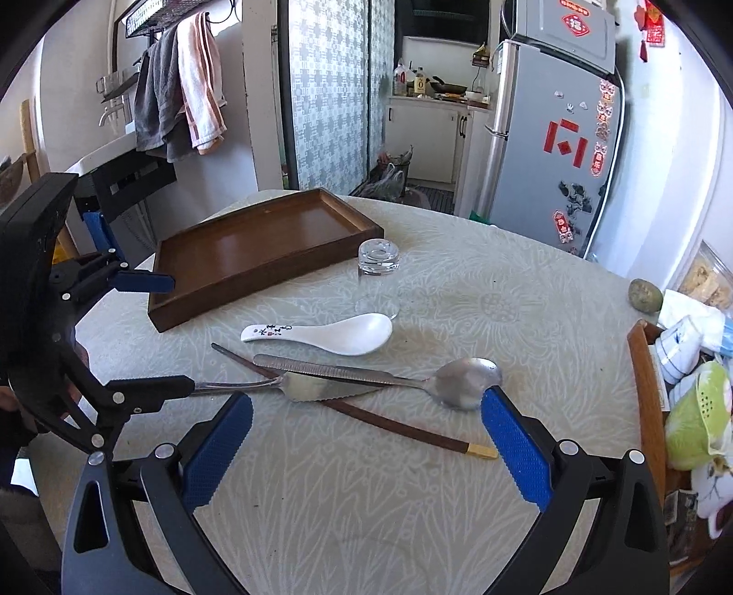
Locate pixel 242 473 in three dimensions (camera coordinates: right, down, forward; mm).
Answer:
(-83, 112, 153)

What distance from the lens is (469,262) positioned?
327 millimetres

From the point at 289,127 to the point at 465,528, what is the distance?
1114 millimetres

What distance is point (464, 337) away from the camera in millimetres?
243

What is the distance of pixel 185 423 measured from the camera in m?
0.175

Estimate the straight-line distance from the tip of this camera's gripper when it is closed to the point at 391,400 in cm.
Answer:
7.9

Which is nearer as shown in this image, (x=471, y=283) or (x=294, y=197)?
(x=471, y=283)

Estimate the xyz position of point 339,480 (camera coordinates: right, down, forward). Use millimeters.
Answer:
(-17, 110, 156)

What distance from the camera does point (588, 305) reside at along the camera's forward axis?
274 mm

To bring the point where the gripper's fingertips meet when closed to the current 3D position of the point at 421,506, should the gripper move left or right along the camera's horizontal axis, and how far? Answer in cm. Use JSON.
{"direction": "right", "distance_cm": 3.4}

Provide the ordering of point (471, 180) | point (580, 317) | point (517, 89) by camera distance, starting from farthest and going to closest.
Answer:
point (471, 180)
point (517, 89)
point (580, 317)

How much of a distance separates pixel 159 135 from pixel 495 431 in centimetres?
94.2

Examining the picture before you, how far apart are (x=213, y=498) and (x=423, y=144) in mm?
2245

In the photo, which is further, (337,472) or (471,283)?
(471,283)

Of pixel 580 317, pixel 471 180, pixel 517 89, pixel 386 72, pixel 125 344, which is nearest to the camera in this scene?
pixel 125 344

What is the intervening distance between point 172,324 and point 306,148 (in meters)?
1.008

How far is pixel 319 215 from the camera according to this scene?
0.391 metres

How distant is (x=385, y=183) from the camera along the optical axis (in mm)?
1668

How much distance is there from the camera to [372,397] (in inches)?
7.93

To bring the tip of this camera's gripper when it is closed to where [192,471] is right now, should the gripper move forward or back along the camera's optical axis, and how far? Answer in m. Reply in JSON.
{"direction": "back", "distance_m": 0.071}

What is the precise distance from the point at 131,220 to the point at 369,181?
149.9 cm

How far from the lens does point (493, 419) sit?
9.6 cm

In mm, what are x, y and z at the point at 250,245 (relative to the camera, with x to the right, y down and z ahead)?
(-148, -82, 337)

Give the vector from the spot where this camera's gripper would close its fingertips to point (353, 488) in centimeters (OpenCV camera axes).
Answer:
(-0.8, 7.7, 2.3)

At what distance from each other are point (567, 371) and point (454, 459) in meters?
0.143

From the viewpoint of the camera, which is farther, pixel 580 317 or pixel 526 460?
pixel 580 317

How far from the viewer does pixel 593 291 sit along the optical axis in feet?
0.968
